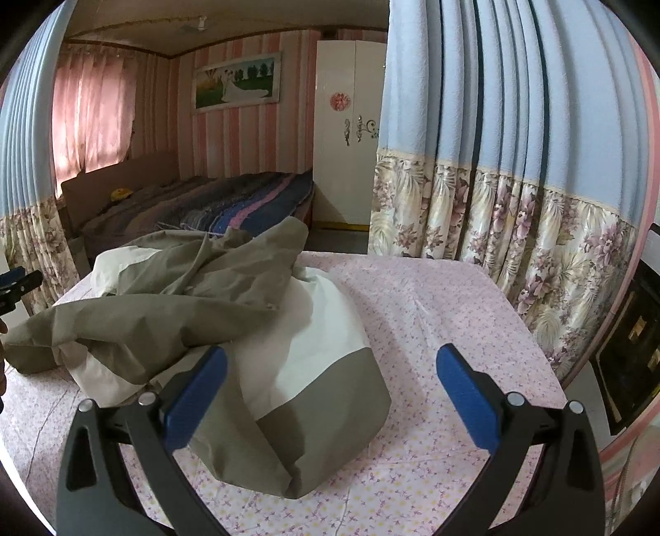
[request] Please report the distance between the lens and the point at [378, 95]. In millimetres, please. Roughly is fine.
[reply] 2077mm
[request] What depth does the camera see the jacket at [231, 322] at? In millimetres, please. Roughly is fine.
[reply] 269mm
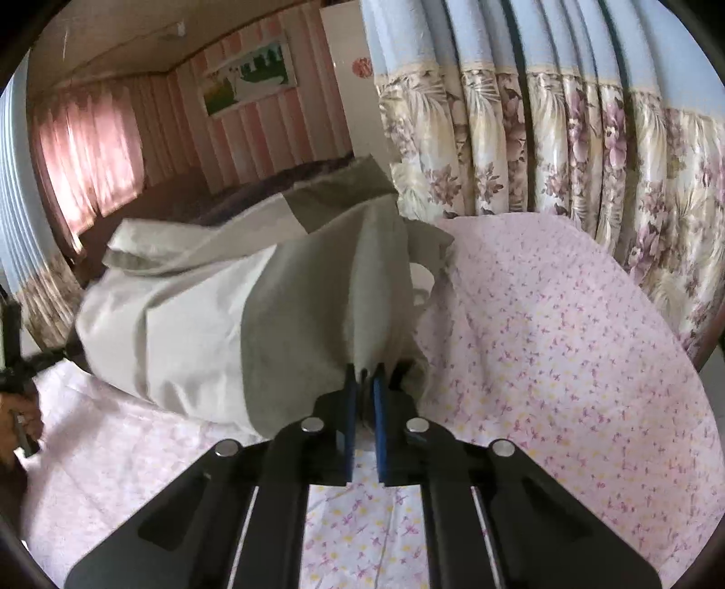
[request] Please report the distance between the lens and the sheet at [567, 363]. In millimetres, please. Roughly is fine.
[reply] 156mm
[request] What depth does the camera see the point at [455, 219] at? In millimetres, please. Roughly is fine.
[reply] 385mm
